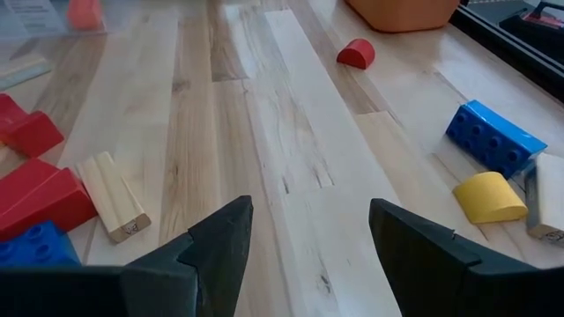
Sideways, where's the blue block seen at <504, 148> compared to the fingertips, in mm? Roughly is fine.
right: 159

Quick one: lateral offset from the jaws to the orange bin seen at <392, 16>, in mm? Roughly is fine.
right: 130

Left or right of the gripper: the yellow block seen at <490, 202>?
right

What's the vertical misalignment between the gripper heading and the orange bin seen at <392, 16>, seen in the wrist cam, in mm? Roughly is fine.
up: 102

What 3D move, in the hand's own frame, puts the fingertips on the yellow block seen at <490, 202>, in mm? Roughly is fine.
right: 130 / down: 41 / forward: 78

